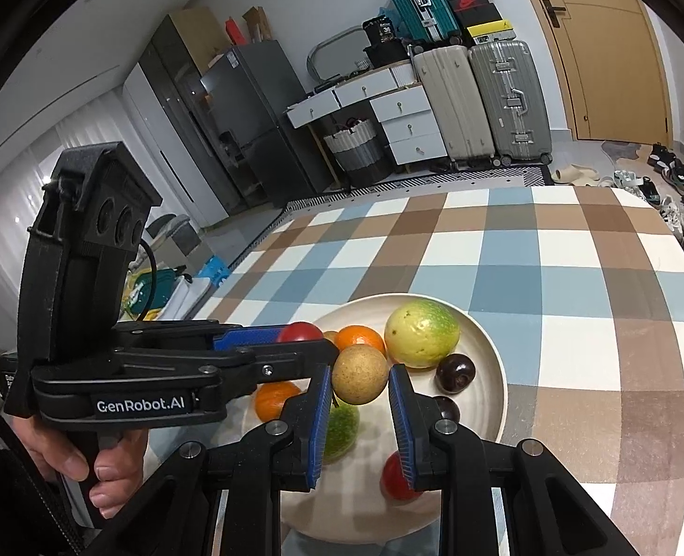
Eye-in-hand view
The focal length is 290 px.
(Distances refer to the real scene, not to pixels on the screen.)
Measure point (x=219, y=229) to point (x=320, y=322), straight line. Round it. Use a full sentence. The distance of point (x=219, y=229) from point (x=320, y=322) is about 128 in.
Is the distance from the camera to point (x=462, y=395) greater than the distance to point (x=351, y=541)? Yes.
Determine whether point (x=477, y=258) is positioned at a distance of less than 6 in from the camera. No.
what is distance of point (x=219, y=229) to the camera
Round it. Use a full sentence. From the viewpoint of this photo, point (x=219, y=229) is 123 in away.
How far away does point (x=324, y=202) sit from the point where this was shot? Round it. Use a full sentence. The camera sees point (x=324, y=202) at a depth of 82 in.
